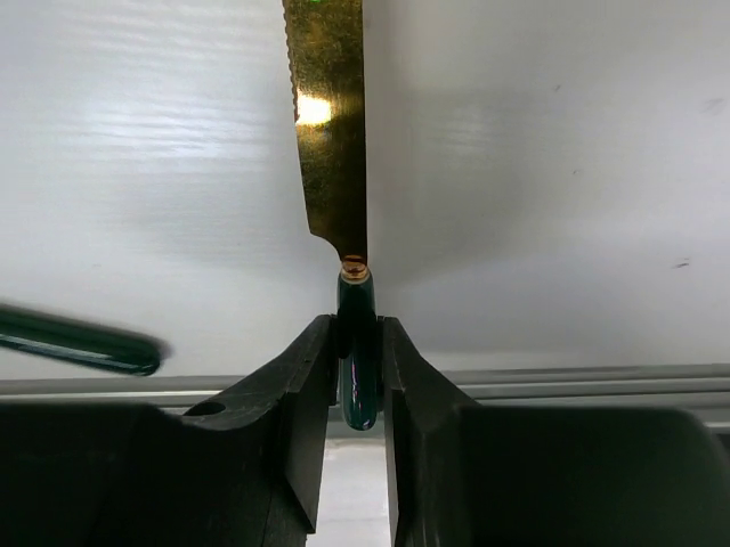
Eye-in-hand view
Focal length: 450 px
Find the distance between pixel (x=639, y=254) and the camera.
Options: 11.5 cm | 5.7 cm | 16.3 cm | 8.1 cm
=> 16.3 cm
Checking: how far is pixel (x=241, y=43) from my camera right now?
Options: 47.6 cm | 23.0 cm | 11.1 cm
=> 11.1 cm
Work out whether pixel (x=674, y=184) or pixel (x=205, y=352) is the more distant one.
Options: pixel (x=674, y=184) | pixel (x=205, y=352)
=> pixel (x=205, y=352)
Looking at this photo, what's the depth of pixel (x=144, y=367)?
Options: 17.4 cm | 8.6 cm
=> 17.4 cm
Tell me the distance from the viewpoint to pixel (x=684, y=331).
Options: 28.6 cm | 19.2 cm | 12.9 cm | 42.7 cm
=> 19.2 cm
